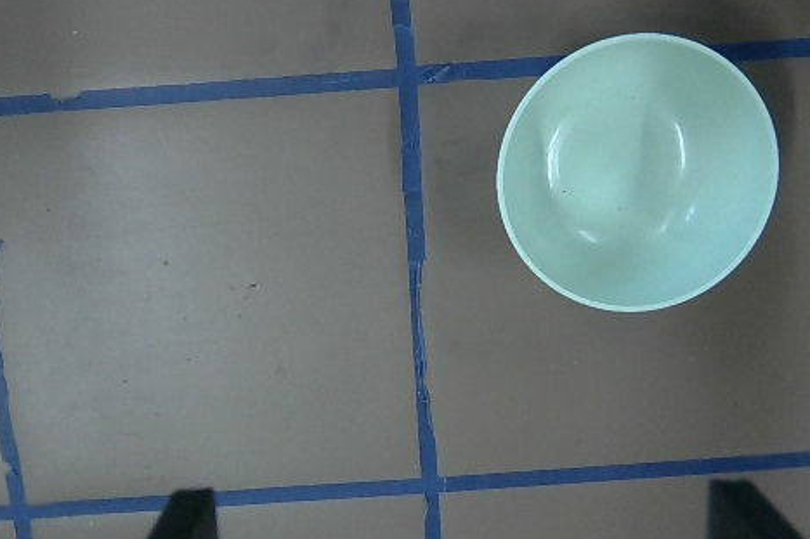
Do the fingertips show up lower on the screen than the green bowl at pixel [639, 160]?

Yes.

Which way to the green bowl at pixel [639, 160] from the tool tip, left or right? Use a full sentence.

The green bowl at pixel [639, 160] lies to the gripper's right.

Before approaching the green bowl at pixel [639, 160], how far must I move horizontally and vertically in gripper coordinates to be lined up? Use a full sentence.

In the gripper's frame, pointing the fingers straight at the green bowl at pixel [639, 160] calls for a shift of 119 millimetres to the right and 54 millimetres up.

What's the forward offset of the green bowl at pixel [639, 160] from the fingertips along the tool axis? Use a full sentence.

For the fingertips to be even with the green bowl at pixel [639, 160], the arm must advance 290 millimetres.

